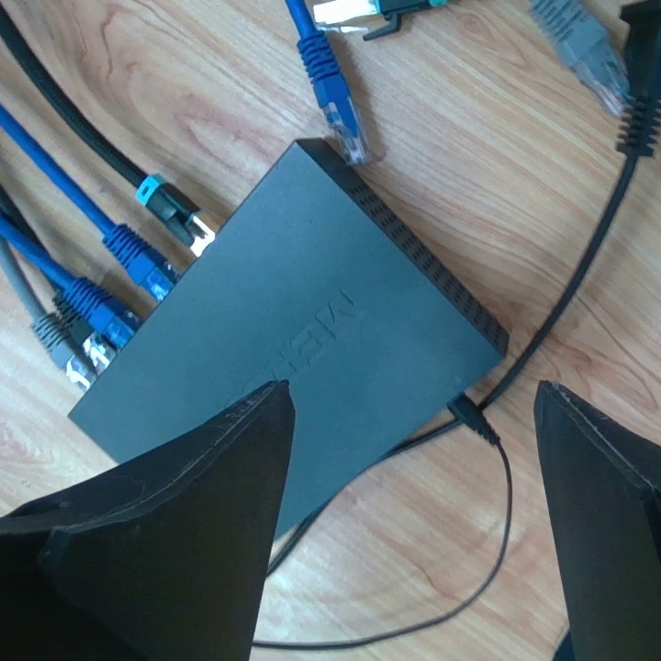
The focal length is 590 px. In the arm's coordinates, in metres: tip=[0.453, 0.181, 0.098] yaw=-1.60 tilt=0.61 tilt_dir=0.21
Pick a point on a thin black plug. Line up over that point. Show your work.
Thin black plug: at (660, 67)
Going straight down, the gripper lands at: (440, 334)
Error right in the image: about 0.063 m
Error up in the image: about 0.082 m
Image right, in the arm's axes = (cos(yaw), sin(yaw)) = (cos(-1.60), sin(-1.60)) = (-0.029, -1.000)
Image up, in the arm's axes = (-sin(yaw), cos(yaw)) = (1.000, -0.029)
Move = error right * image right + error up * image up = 0.063 * (-0.029, -1.000) + 0.082 * (1.000, -0.029) = (0.080, -0.065) m
Target = tip + move = (0.453, 0.181) + (0.080, -0.065) = (0.533, 0.116) m
Length of the move = sqrt(0.080^2 + (-0.065)^2) = 0.103 m
Lined up before moving (within 0.02 m)? 0.103 >= 0.02, so no
